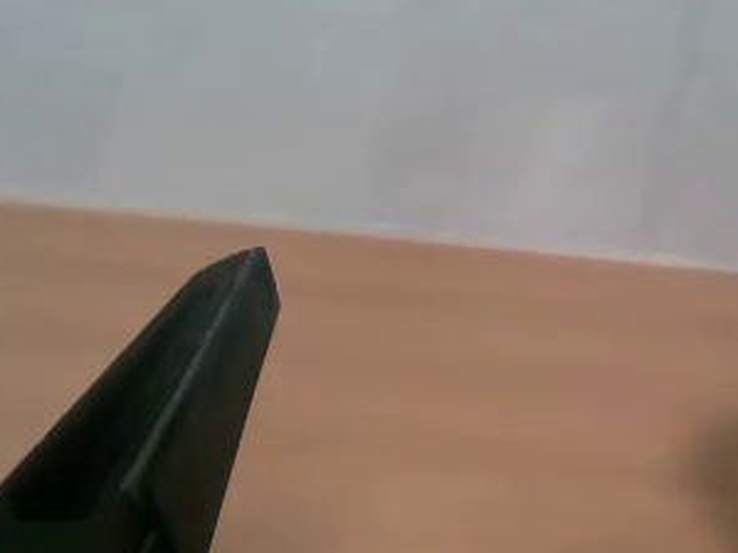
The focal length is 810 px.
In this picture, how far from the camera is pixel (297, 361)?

Around 71 cm.

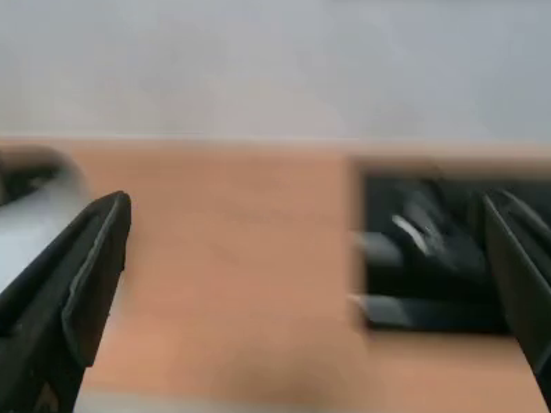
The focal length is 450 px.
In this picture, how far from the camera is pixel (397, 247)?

Around 63 cm.

